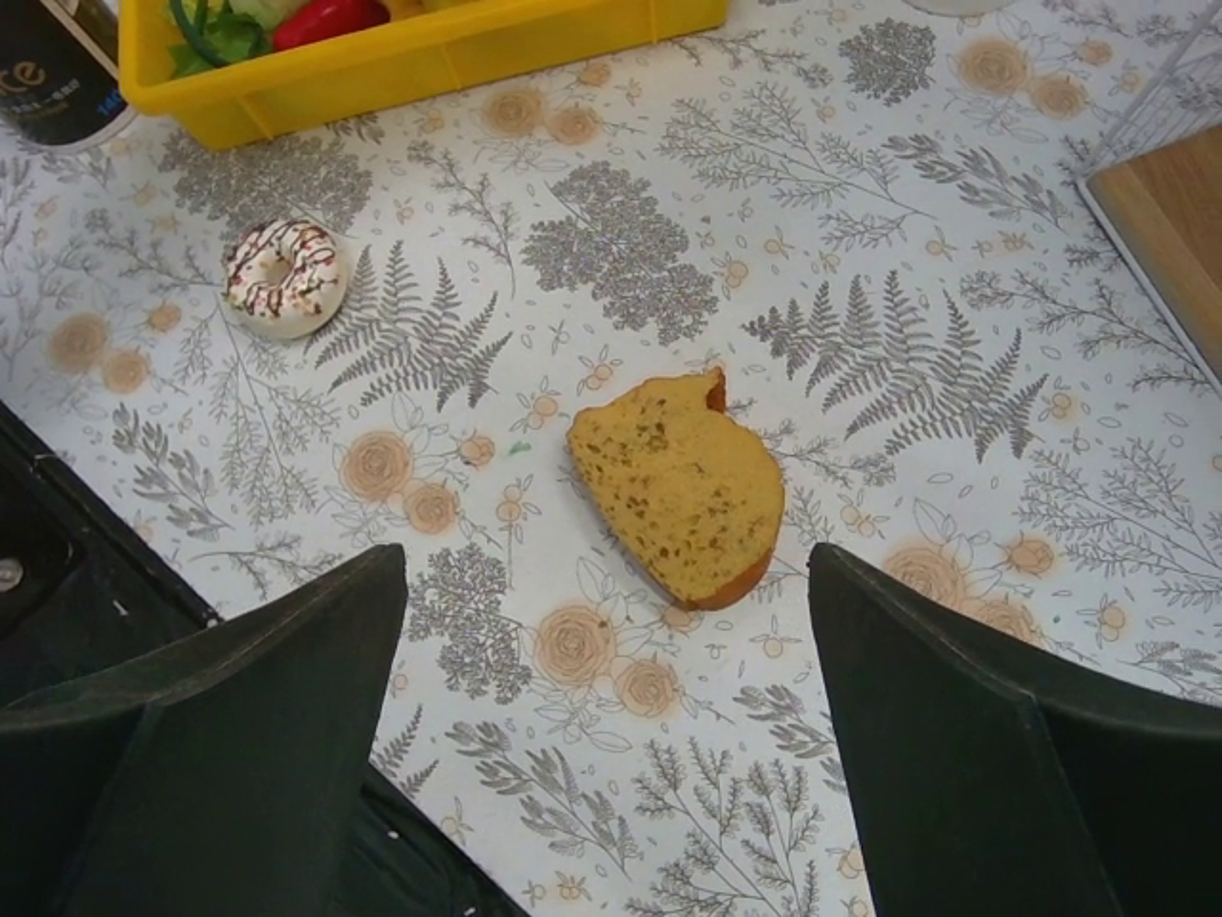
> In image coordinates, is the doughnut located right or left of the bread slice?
Left
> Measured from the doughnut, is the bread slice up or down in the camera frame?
Down
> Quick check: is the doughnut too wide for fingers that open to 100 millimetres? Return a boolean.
False
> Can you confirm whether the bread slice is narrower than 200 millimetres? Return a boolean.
True
